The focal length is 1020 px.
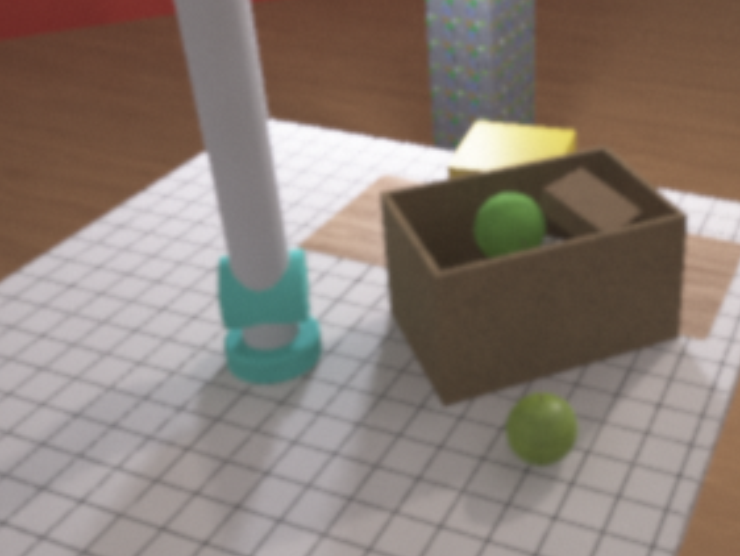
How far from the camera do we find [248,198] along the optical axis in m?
1.078

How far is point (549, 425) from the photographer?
1.011 metres

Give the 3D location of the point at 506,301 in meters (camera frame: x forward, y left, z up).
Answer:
(1.094, -0.146, -0.026)

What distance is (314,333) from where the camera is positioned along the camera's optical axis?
1.224m

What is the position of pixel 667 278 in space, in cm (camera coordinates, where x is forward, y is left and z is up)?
(114.5, -34.0, -0.3)

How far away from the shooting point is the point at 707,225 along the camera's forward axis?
1411 millimetres

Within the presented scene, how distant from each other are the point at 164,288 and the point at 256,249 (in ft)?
1.044

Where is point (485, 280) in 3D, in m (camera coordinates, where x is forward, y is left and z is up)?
(1.072, -0.121, -0.004)

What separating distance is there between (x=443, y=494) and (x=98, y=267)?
0.649 metres

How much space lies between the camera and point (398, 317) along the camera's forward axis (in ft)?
4.142

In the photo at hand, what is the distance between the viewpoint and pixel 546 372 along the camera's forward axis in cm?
116.2

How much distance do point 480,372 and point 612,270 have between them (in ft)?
0.603

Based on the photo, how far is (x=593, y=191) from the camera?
1.177 m

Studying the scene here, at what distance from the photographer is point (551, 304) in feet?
3.655

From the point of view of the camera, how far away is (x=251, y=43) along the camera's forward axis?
98.1cm
